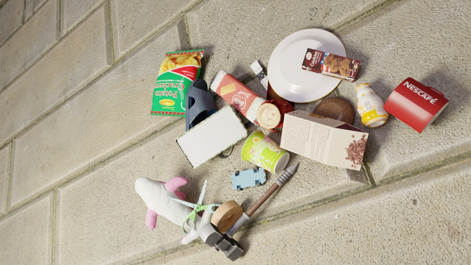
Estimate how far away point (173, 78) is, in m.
1.177
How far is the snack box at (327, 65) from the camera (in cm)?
90.2
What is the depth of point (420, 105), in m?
0.718
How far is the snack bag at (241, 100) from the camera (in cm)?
105.0
